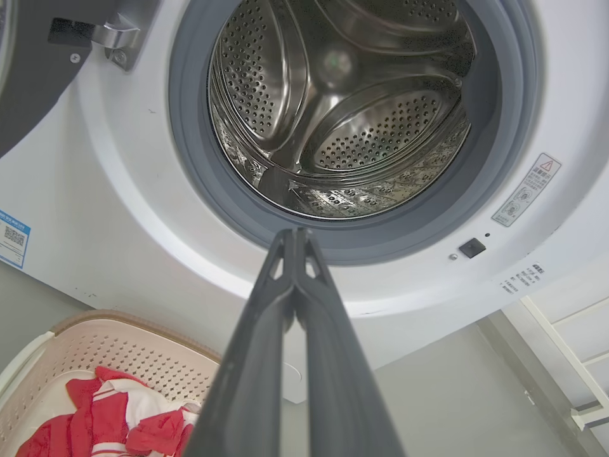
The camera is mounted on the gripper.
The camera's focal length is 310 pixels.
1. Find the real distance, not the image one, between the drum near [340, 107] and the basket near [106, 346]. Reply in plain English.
Somewhere around 589 mm.
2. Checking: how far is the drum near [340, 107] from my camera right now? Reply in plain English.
About 656 mm from the camera.
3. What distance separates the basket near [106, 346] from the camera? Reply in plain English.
Maybe 420 mm.
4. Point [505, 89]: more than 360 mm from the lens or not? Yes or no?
No
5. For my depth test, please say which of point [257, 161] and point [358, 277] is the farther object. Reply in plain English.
That would be point [257, 161].
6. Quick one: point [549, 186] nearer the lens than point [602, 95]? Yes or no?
No
